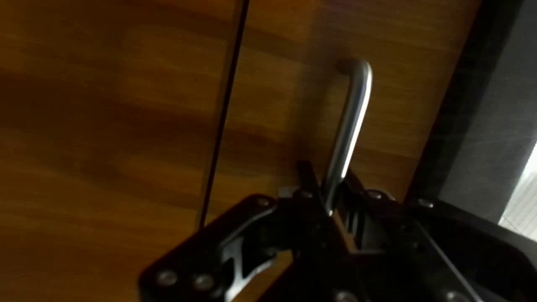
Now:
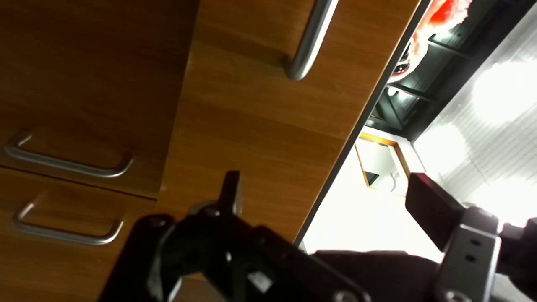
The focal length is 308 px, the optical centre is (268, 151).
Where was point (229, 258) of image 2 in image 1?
on the gripper
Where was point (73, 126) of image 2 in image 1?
out of view
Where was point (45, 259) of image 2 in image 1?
out of view
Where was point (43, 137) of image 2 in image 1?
out of view
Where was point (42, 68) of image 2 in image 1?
out of view
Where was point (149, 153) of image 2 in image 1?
out of view
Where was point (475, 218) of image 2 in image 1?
on the gripper
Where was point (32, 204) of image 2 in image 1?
out of view
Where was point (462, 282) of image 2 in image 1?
on the gripper
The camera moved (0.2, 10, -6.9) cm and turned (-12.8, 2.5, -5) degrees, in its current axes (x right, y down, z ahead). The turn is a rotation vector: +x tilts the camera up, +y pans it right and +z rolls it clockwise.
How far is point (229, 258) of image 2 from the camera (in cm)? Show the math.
Same point in image 1: it moves with the camera, so can't triangulate
Depth by eye ≈ 9.8 cm
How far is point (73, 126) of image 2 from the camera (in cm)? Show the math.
Same point in image 1: out of view, so can't triangulate
Depth by eye ≈ 29.6 cm
